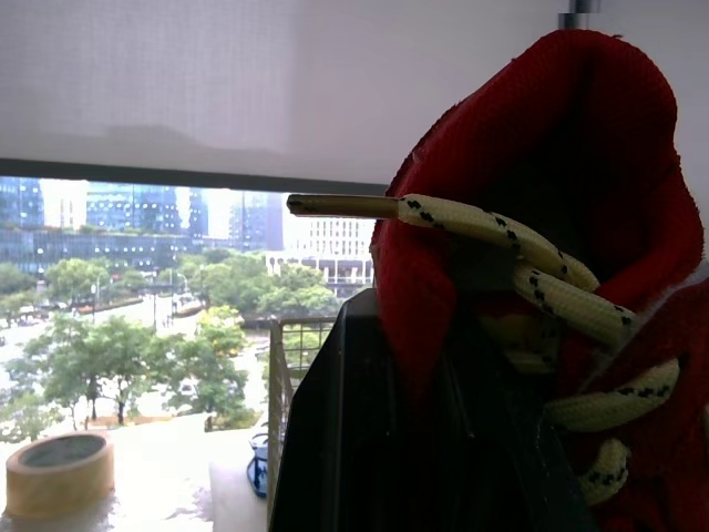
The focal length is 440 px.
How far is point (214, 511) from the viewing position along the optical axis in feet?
1.50

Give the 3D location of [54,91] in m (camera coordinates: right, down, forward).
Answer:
(-0.416, -0.239, 0.595)

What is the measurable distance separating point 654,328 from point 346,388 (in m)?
0.05

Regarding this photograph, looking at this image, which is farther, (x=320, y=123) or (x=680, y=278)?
(x=320, y=123)

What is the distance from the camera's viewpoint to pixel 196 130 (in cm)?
65.2

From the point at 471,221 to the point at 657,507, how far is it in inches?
2.55

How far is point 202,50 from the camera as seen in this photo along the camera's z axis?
636 millimetres

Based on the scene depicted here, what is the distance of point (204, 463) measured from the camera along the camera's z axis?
557 mm

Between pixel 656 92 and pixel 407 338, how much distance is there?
2.09 inches

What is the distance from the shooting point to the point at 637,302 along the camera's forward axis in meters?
0.07

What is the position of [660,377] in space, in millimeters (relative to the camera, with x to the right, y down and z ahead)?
(46, 17, 66)

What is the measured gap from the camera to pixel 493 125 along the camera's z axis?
6.8 cm

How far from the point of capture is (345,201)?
6.5 centimetres

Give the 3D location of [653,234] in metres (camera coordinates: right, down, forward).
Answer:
(0.050, -0.005, 0.073)

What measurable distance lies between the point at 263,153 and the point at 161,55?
0.637 ft

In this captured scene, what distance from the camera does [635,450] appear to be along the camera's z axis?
7.2cm

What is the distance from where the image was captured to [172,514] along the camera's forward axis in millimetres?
450

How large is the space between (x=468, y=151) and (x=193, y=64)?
0.68 meters

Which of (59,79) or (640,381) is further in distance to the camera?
(59,79)

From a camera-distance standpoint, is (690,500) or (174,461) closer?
(690,500)
